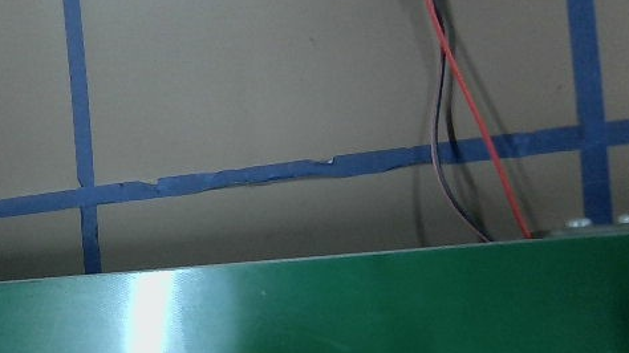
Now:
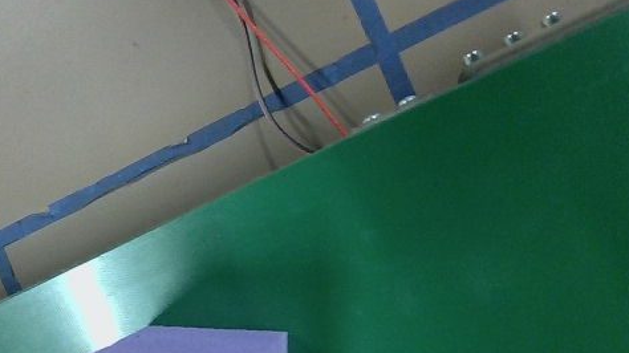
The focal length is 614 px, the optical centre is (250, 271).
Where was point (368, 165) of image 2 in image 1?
[574, 283]
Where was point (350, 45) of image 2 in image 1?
[555, 120]
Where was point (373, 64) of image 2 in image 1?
[573, 149]
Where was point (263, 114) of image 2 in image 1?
[427, 162]
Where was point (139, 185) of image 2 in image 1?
[264, 190]
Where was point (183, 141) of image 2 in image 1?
[328, 161]
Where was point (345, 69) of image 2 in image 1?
[539, 145]
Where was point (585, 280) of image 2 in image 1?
out of view
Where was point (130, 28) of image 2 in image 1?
[312, 20]
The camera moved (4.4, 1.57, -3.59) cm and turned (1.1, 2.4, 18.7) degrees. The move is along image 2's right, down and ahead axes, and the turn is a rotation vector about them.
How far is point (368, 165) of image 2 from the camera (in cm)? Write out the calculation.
In image 1: (574, 283)
Lens distortion: small
Without the rotation = (574, 283) rotated by (-1.1, -2.4, -18.7) degrees = (531, 196)
Disparity in x = 531 − 368 = 163 px
Pixels from centre = 531 − 250 = 281 px
Depth = (focal length × move right − pixels from centre × move ahead) / disparity = (614 × 4.4 − 281 × (-3.59)) / 163 = (2701.6 − (-1008.79)) / 163 = 3710.39 / 163 = 22.8 cm
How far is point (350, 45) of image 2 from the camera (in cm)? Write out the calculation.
In image 1: (555, 120)
Lens distortion: small
Without the rotation = (555, 120) rotated by (-1.1, -2.4, -18.7) degrees = (462, 51)
Disparity in x = 462 − 350 = 112 px
Pixels from centre = 462 − 250 = 212 px
Depth = (focal length × move right − pixels from centre × move ahead) / disparity = (614 × 4.4 − 212 × (-3.59)) / 112 = (2701.6 − (-761.08)) / 112 = 3462.68 / 112 = 30.9 cm
